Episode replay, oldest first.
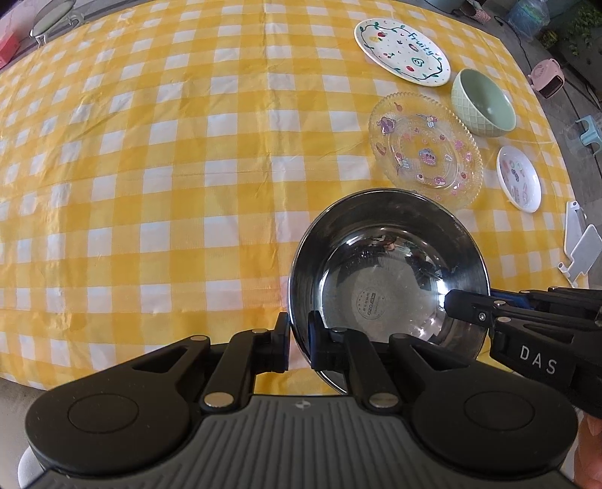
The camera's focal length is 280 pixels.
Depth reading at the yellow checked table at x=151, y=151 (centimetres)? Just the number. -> 23.8
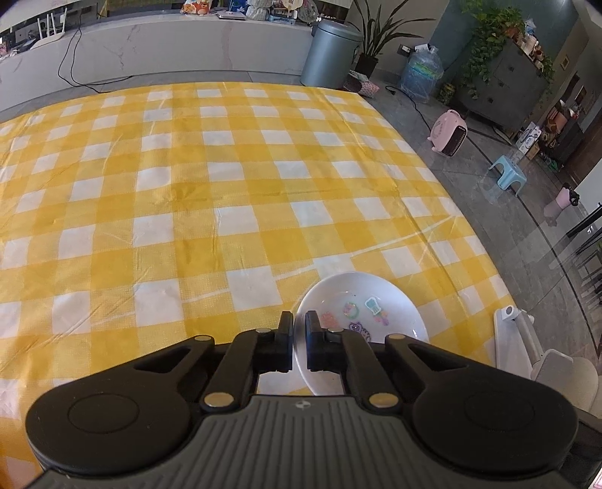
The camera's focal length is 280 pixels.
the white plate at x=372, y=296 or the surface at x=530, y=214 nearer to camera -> white plate at x=372, y=296
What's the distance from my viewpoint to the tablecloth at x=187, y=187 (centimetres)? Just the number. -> 21.2
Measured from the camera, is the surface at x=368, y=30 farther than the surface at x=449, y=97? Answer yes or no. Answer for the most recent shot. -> no
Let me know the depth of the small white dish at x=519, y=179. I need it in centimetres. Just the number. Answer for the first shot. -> 29.4
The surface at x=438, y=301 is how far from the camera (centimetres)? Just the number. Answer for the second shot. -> 21.8
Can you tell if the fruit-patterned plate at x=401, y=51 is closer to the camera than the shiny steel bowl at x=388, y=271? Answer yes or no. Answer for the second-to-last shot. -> no
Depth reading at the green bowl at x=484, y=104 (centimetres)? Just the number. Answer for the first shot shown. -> 28.5
